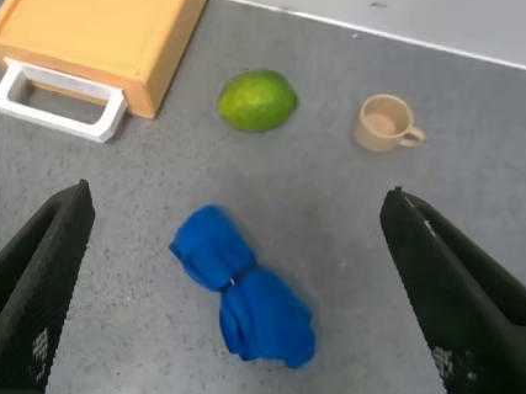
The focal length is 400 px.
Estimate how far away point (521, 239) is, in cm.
41.7
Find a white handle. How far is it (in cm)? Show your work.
Location: (25, 72)
Opposite edges: (52, 127), (68, 74)
Span in the image = sqrt((68 - 52)^2 + (127 - 74)^2) = 55 px
Physical span: about 6.4 cm
Depth = focal length * physical span / span in the image = 400 * 6.4 / 55 = 46.5 cm
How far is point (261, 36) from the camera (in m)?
0.514
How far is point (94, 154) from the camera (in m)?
0.471
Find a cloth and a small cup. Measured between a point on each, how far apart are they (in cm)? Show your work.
Cloth: pixel (265, 315), depth: about 35.7 cm
Small cup: pixel (386, 128), depth: about 44.3 cm
Offset across the image: about 23.8 cm
Depth offset = 44.3 - 35.7 = 8.6 cm
Straight-line distance = sqrt(offset across the image^2 + depth offset^2) = sqrt(23.8^2 + 8.6^2) = 25.3 cm
